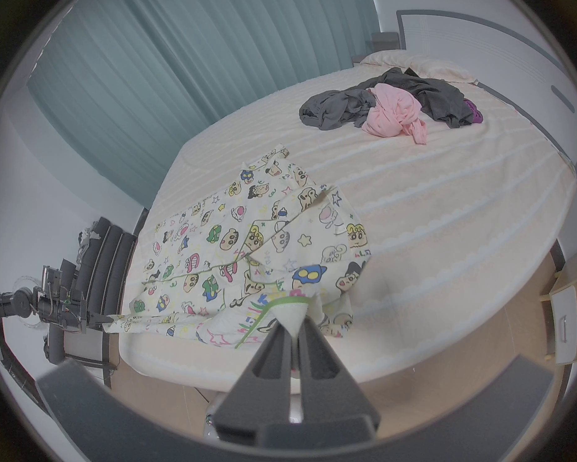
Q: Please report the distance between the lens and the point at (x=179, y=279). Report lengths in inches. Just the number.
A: 13
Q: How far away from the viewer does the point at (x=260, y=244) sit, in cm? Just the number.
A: 29
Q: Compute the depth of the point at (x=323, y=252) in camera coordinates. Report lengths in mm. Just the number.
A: 248
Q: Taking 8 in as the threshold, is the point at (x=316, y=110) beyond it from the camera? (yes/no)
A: Yes
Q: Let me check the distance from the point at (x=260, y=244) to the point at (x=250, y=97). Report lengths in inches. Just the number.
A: 59
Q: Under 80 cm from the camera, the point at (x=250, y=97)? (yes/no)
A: No
